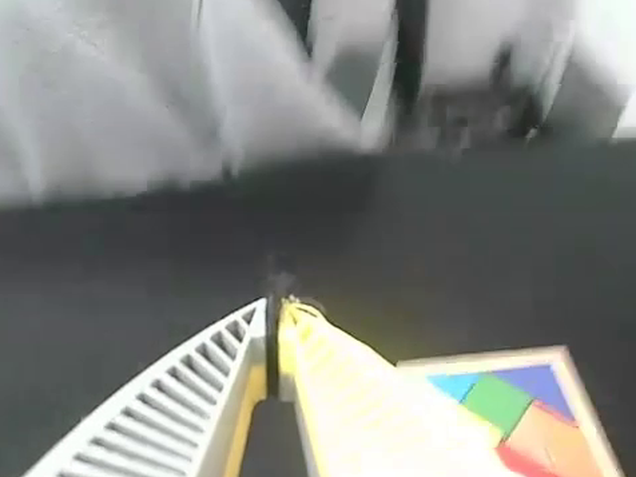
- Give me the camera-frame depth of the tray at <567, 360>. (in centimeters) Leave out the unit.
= 44.7
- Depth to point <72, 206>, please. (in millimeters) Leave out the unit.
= 621
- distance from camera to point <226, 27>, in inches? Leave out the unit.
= 20.7
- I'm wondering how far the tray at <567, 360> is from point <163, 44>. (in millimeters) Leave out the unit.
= 414
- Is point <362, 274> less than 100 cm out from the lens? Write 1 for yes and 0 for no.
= 1
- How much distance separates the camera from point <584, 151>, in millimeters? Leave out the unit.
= 627
